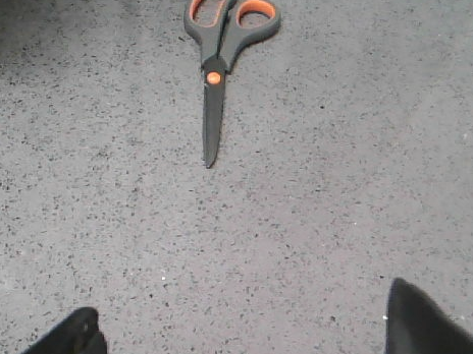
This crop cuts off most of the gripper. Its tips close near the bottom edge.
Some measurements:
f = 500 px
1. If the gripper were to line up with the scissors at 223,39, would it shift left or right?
Left.
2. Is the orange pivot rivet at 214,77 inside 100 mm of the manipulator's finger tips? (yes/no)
No.
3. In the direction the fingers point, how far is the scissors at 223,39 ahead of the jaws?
0.331 m.
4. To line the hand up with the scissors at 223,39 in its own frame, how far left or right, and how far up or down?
0.018 m to the left, 0.052 m up.
